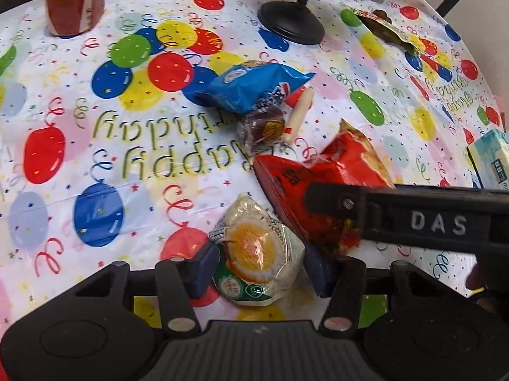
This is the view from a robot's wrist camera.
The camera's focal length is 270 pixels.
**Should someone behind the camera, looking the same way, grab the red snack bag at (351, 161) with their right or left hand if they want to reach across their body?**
Left.

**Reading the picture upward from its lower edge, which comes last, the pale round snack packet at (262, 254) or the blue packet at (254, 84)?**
The blue packet.

